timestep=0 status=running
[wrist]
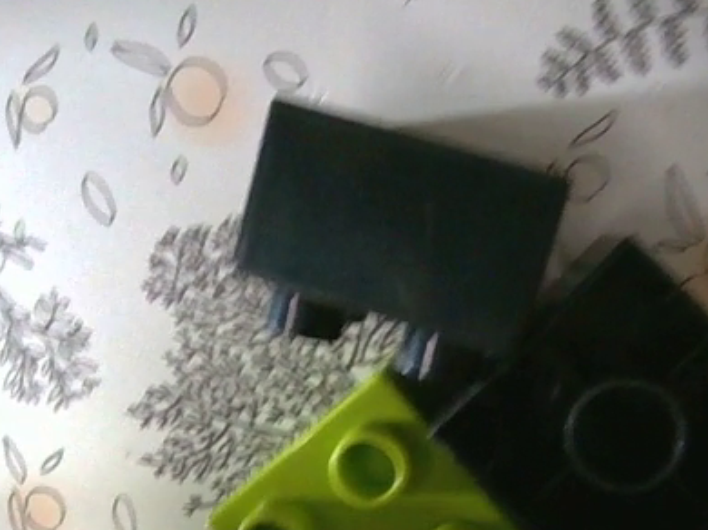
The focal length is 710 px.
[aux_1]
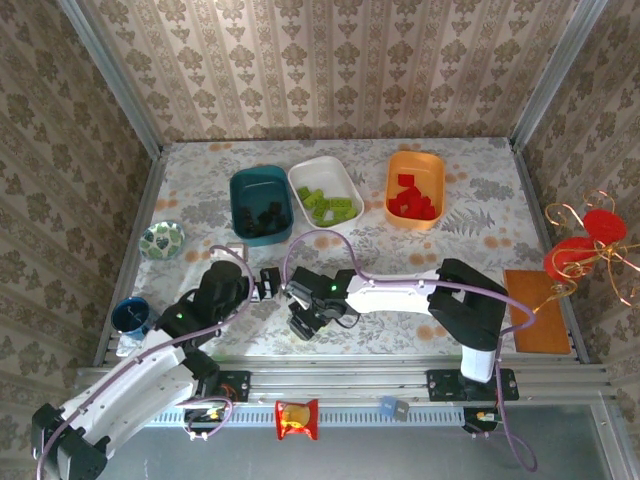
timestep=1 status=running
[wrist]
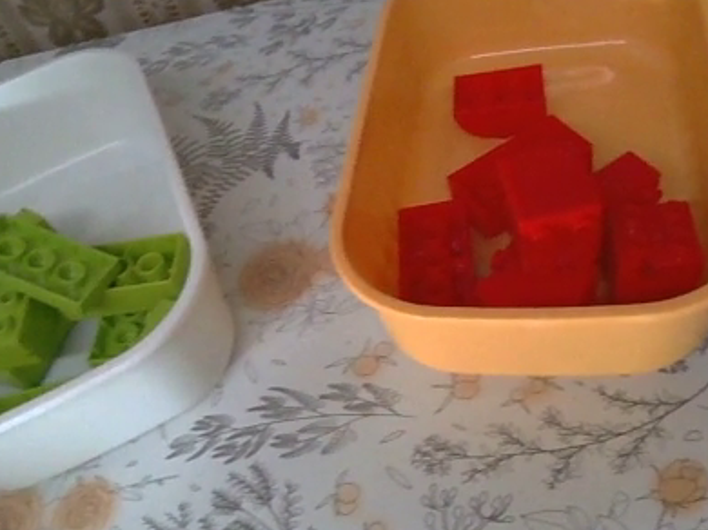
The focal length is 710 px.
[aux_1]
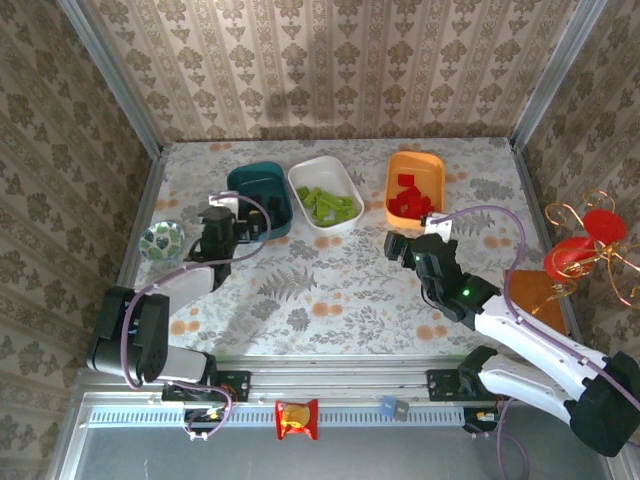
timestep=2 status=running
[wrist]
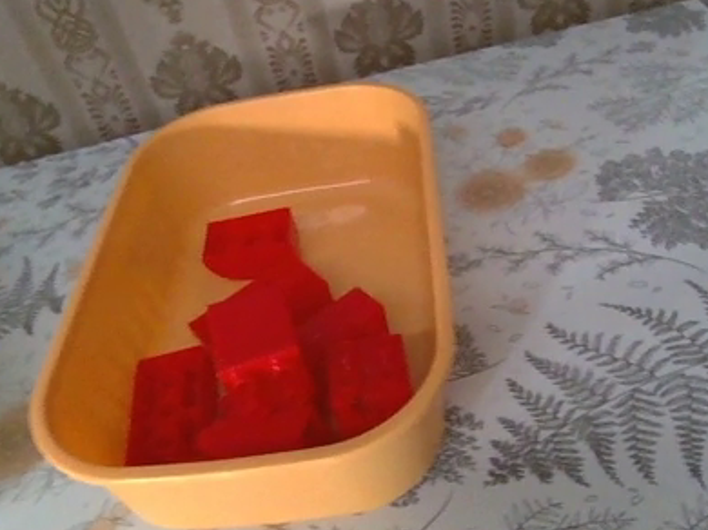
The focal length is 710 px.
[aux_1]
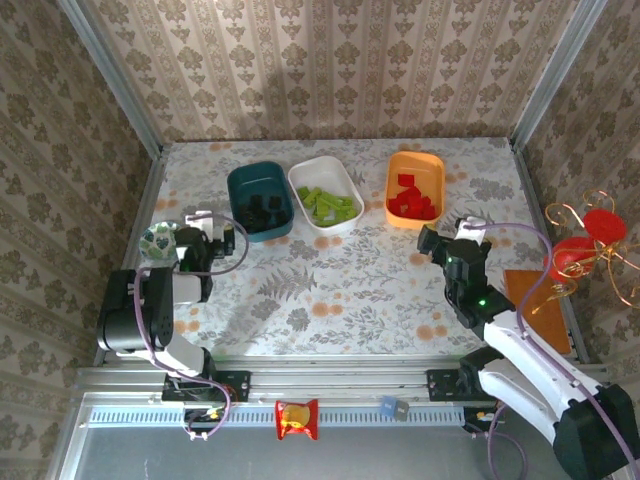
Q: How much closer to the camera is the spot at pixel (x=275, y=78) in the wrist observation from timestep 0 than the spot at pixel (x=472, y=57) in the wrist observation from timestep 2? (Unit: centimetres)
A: 43.3
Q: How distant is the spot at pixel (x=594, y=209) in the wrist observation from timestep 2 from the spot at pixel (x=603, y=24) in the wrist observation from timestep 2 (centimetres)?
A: 22.1
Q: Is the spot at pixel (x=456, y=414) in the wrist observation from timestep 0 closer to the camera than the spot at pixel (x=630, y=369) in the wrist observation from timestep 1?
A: yes
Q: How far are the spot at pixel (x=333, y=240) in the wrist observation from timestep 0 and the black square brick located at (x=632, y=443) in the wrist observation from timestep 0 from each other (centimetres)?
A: 4.0
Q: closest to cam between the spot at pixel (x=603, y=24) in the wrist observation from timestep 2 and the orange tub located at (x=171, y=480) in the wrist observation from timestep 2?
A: orange tub located at (x=171, y=480) in the wrist observation from timestep 2
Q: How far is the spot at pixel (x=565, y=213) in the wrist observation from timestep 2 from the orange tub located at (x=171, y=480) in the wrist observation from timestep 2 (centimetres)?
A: 25.6
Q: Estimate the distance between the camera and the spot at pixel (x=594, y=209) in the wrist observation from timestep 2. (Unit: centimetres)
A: 38.7
